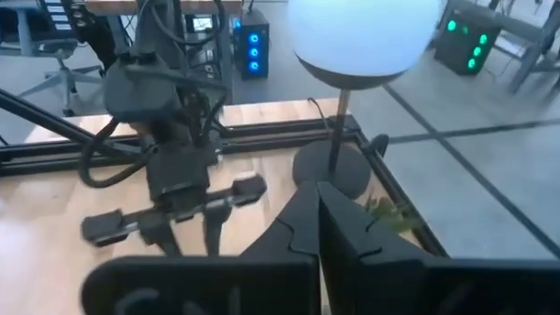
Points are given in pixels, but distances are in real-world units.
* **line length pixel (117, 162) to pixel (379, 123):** 197.2 centimeters
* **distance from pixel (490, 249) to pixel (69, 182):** 168.7 centimeters
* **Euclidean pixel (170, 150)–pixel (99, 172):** 35.4 centimeters
